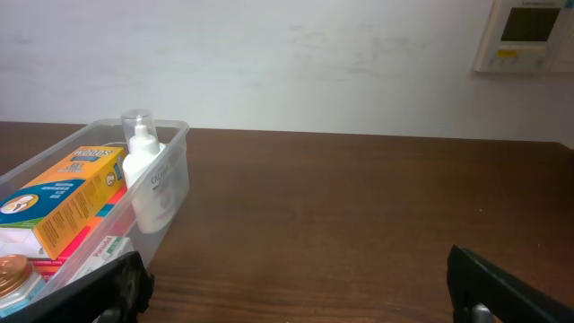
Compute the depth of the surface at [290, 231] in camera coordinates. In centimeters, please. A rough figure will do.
36 centimeters
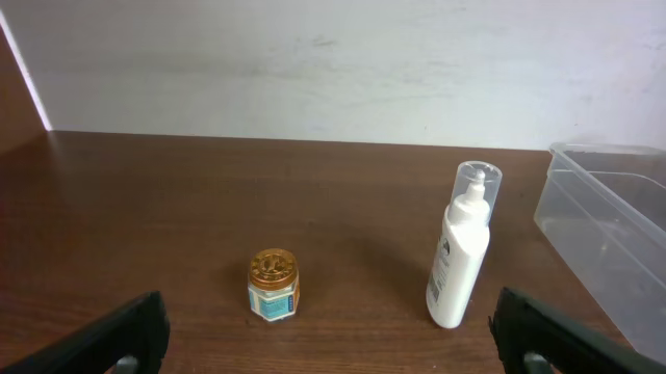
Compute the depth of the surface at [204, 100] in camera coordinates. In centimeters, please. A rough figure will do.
61 centimeters
